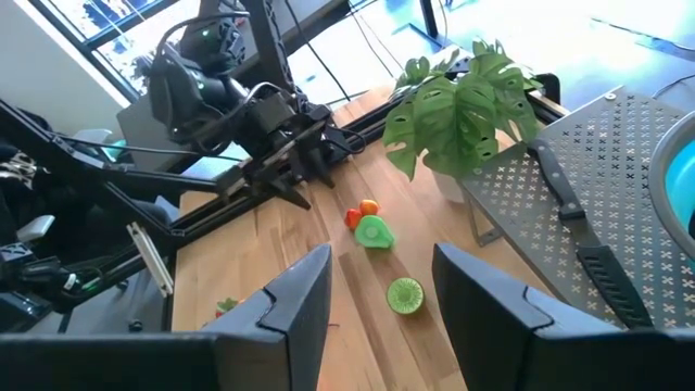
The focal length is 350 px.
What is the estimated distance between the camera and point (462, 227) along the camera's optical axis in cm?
51.5

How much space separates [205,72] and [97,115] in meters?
3.290

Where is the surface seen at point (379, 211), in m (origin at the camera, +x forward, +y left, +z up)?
(0.594, -0.042, -0.026)

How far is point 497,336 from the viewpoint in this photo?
2.67 inches

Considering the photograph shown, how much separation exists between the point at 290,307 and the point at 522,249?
0.303m

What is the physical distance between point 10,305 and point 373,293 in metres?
2.692

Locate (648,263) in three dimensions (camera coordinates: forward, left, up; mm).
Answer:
(271, -230, -53)

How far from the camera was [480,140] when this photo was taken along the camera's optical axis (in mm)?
365

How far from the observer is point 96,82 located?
9.398 feet

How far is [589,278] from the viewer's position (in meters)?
0.279

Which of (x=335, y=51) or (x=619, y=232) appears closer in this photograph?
(x=619, y=232)

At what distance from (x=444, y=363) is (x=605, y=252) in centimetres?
21.7

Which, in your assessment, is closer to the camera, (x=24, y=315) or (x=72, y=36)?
(x=24, y=315)

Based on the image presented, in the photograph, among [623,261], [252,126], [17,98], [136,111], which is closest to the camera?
[623,261]

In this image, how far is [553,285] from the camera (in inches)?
11.34

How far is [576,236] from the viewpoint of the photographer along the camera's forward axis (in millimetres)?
303

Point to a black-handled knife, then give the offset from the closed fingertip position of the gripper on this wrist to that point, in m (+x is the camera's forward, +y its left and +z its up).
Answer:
(575, 227), offset (0.199, -0.184, -0.010)

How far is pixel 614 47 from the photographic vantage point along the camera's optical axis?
6.088ft
